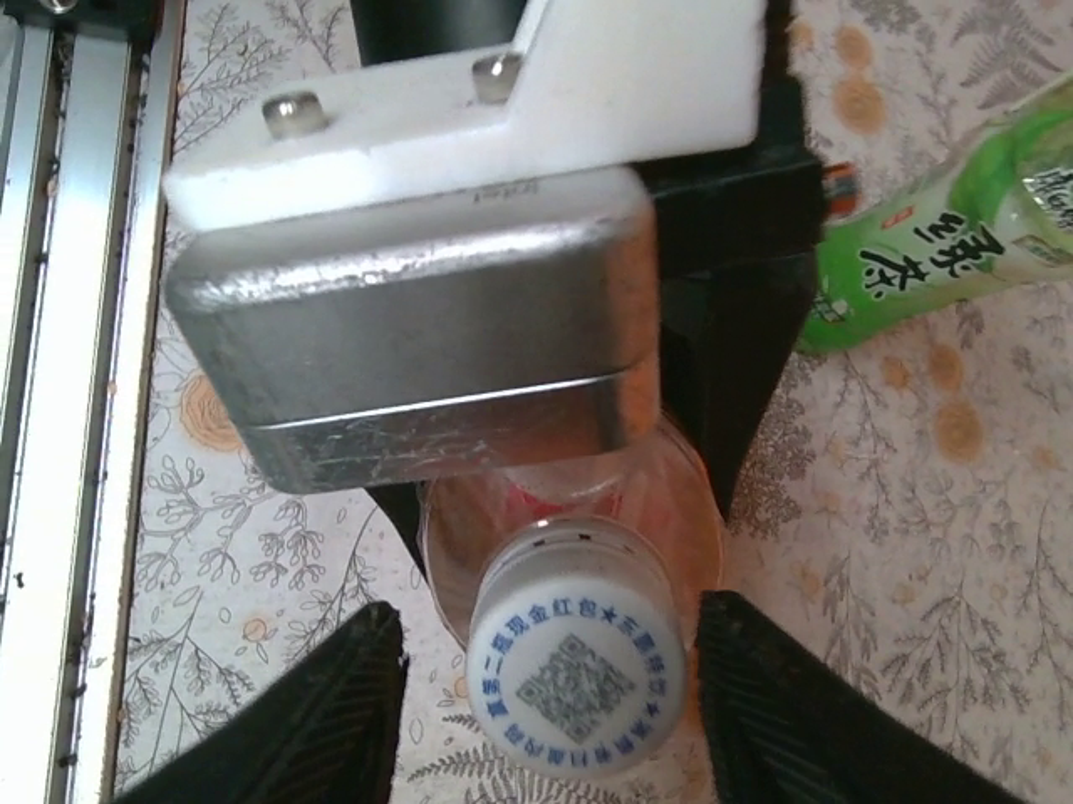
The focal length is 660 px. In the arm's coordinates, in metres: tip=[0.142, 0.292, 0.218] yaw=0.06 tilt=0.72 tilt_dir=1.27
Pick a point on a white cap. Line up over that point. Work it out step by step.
White cap: at (575, 654)
Spot straight below the gripper: (552, 626)
Error right in the picture: about -0.002 m
Error up in the picture: about -0.001 m
Picture right, in the arm's axes = (cos(yaw), sin(yaw)) = (cos(0.06), sin(0.06)) = (0.998, 0.060)
Picture up, in the arm's axes = (-sin(yaw), cos(yaw)) = (-0.060, 0.998)
Move = error right * picture right + error up * picture up = -0.002 * (0.998, 0.060) + (-0.001) * (-0.060, 0.998) = (-0.002, -0.001) m
Target = tip + move = (0.142, 0.292) + (-0.002, -0.001) = (0.140, 0.291) m
Length of the move = sqrt((-0.002)^2 + (-0.001)^2) = 0.002 m
Lined up already (within 0.02 m)? 0.002 < 0.02, so yes
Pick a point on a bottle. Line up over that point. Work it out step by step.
Bottle: at (572, 568)
Spot straight below the gripper: (552, 626)
Error right in the picture: about -0.002 m
Error up in the picture: about 0.009 m
Picture right, in the arm's axes = (cos(yaw), sin(yaw)) = (cos(0.06), sin(0.06)) = (0.998, 0.060)
Picture up, in the arm's axes = (-sin(yaw), cos(yaw)) = (-0.060, 0.998)
Move = error right * picture right + error up * picture up = -0.002 * (0.998, 0.060) + 0.009 * (-0.060, 0.998) = (-0.003, 0.009) m
Target = tip + move = (0.142, 0.292) + (-0.003, 0.009) = (0.139, 0.301) m
Length of the move = sqrt((-0.003)^2 + 0.009^2) = 0.009 m
Lined up already (within 0.02 m)? 0.009 < 0.02, so yes
